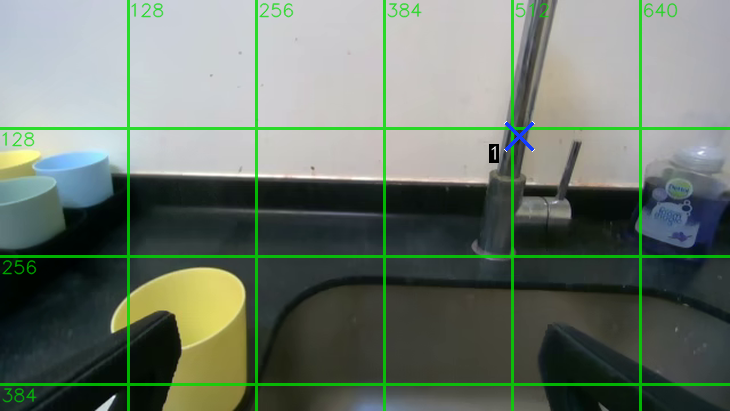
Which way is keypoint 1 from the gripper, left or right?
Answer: Right.
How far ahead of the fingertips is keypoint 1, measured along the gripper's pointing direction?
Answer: About 0.283 meters.
